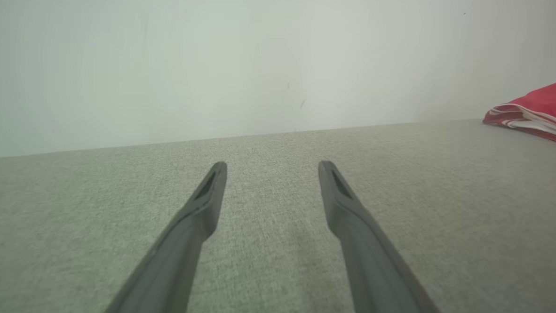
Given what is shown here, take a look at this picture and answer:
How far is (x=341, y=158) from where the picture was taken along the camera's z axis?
1.245 feet

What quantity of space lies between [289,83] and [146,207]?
13.18 inches

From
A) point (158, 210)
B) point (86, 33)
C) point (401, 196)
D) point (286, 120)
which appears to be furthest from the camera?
point (286, 120)

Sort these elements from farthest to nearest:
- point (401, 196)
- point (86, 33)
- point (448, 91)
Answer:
point (448, 91) → point (86, 33) → point (401, 196)

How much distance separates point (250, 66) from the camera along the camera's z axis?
1.359ft

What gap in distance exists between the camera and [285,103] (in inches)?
18.57

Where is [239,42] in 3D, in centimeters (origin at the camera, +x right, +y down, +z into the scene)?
(-6.6, -19.5, 39.0)

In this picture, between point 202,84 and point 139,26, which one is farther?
point 202,84

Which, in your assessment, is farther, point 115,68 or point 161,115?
point 161,115

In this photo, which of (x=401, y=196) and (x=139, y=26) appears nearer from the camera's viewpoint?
(x=401, y=196)

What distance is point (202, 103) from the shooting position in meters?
0.41

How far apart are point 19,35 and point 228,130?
33.0cm

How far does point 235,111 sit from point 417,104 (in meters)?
0.47

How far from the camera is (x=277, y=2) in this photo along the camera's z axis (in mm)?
383

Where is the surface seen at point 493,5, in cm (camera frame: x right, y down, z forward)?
(51.8, -36.4, 54.2)

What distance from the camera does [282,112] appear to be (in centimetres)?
47.8

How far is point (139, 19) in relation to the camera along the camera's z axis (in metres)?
0.33

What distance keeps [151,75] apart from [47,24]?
0.14 m

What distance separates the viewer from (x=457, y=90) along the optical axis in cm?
62.5

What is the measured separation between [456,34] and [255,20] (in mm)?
486

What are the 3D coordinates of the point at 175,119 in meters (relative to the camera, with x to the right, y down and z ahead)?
(-0.186, -0.068, 0.409)

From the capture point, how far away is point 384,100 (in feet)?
1.83

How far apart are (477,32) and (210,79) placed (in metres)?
0.65
